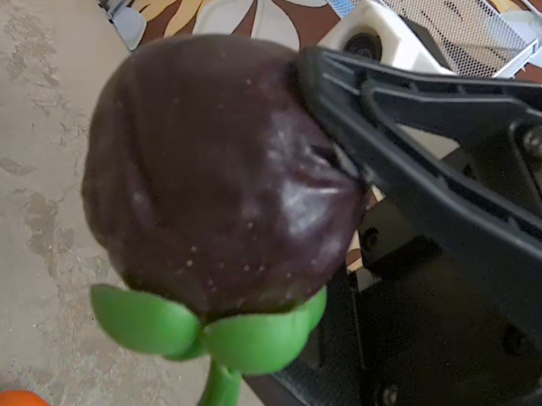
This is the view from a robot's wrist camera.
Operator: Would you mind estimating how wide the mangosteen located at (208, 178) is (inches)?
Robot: 1.8 inches
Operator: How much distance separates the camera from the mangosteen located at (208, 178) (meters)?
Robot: 0.090 meters
